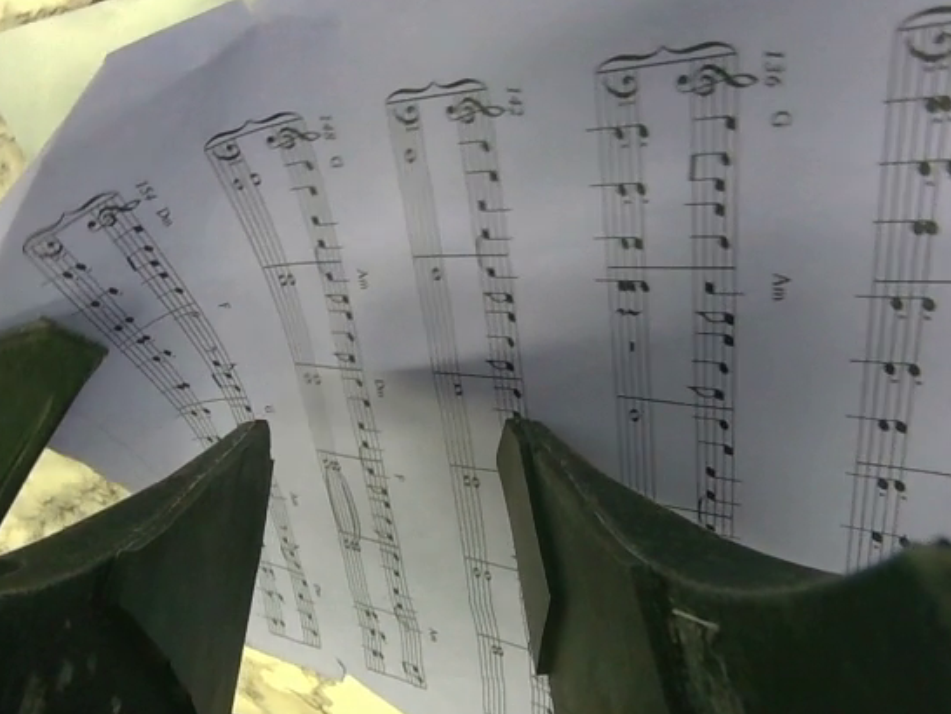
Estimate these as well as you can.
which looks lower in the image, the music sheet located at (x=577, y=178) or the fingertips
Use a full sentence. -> The fingertips are lower in the image.
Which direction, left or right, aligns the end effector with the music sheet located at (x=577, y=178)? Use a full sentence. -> Relative to my fingers, the music sheet is on my right.
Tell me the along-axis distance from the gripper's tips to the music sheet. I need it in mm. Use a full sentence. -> The approach-axis offset between the TCP and the music sheet is 19 millimetres.
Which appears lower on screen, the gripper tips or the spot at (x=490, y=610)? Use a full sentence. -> The spot at (x=490, y=610) is lower in the picture.
